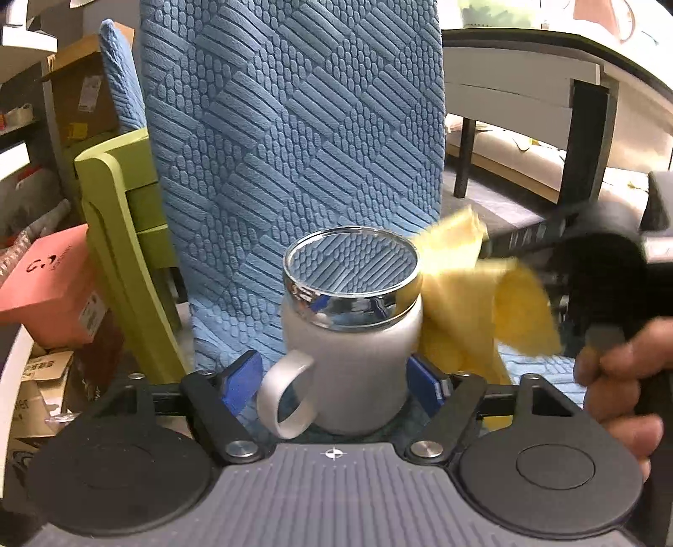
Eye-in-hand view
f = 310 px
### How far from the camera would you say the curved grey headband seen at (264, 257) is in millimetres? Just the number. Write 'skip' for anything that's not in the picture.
skip

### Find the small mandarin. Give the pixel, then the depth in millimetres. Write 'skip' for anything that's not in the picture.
skip

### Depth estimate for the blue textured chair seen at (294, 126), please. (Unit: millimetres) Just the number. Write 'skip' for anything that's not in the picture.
301

